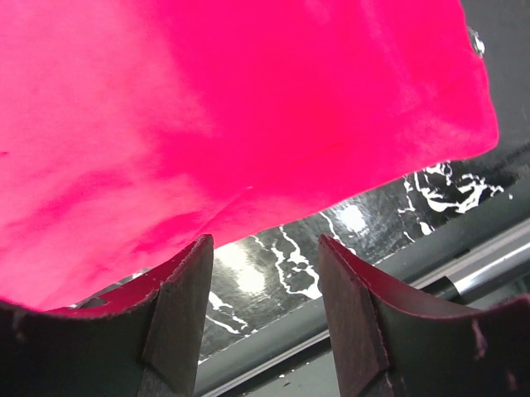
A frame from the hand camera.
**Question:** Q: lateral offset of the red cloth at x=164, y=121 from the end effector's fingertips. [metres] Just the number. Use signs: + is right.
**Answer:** -0.056

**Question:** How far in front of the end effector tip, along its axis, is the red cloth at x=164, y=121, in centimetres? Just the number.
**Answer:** 6.8

